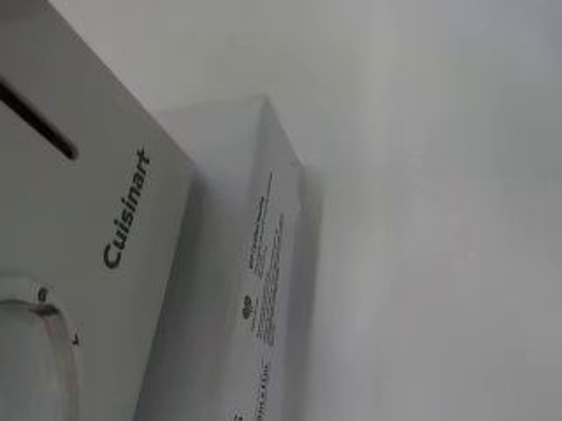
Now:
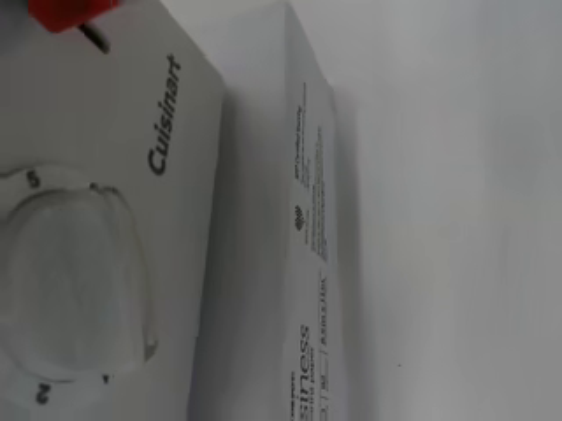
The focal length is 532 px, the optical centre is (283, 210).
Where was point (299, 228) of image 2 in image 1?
[246, 317]
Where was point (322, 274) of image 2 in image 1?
[265, 361]
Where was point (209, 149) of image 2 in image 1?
[170, 236]
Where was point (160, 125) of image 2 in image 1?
[121, 219]
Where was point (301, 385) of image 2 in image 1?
out of view
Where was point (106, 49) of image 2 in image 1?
[74, 156]
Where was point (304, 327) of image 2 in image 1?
[238, 417]
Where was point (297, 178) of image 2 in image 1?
[251, 267]
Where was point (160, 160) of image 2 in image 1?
[116, 253]
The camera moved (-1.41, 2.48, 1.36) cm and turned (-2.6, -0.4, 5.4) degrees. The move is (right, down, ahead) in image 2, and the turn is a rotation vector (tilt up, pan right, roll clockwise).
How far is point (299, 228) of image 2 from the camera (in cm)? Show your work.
Match in image 1: (246, 317)
Lens distortion: small
Without the rotation = (246, 317) rotated by (2.6, 0.4, -5.4) degrees = (259, 295)
Shift in y = 295 - 228 = 67 px
Pixels from centre = 295 - 210 = 85 px
Depth = (focal length * move down - pixels from centre * move ahead) / shift = (532 * 2.48 - 85 * 1.36) / 67 = (1319.36 - 115.6) / 67 = 1203.76 / 67 = 18.0 cm
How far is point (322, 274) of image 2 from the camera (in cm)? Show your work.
Match in image 1: (265, 361)
Lens distortion: small
Without the rotation = (265, 361) rotated by (2.6, 0.4, -5.4) degrees = (282, 336)
Shift in y = 336 - 274 = 62 px
Pixels from centre = 336 - 210 = 126 px
Depth = (focal length * move down - pixels from centre * move ahead) / shift = (532 * 2.48 - 126 * 1.36) / 62 = (1319.36 - 171.36) / 62 = 1148 / 62 = 18.5 cm
